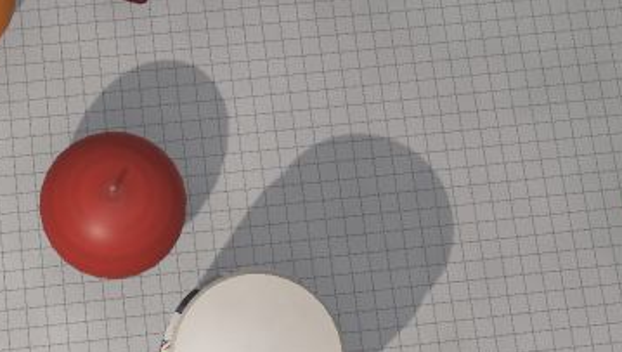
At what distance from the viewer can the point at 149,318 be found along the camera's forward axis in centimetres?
71.3

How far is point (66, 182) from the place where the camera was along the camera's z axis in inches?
25.90

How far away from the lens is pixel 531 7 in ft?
2.548

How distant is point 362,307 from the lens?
2.395ft
